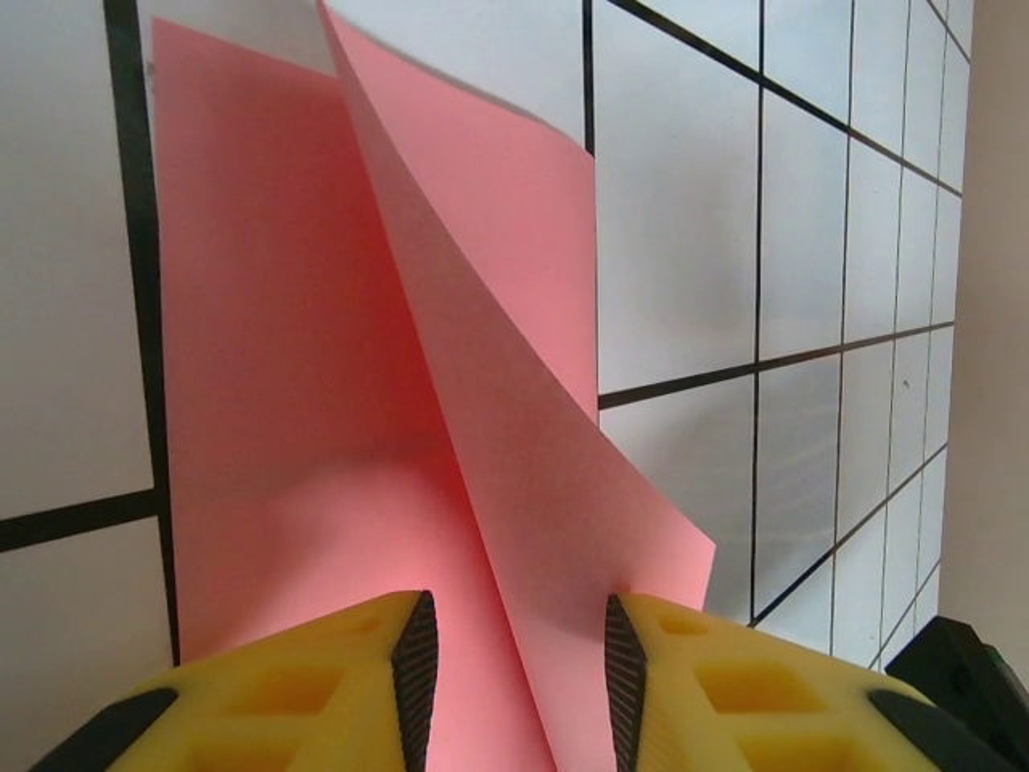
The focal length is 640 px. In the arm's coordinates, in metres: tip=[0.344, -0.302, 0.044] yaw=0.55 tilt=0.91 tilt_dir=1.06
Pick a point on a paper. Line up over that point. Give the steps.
Paper: at (380, 314)
Going straight down, the gripper lands at: (382, 568)
Offset right in the image ≈ 0.000 m
Offset up in the image ≈ 0.047 m
Image right, in the arm's axes = (cos(yaw), sin(yaw)) = (cos(0.55), sin(0.55)) = (0.853, 0.523)
Image up, in the arm's axes = (-sin(yaw), cos(yaw)) = (-0.523, 0.853)
Move = offset right × image right + offset up × image up = 0.000 × (0.853, 0.523) + 0.047 × (-0.523, 0.853) = (-0.025, 0.040) m
Goal = tip + move = (0.344, -0.302) + (-0.025, 0.040) = (0.319, -0.262) m
Distance to move = √((-0.025)² + 0.040²) = 0.047 m
Already lined up (within 0.02 m)? 0.047 ≥ 0.02, so no
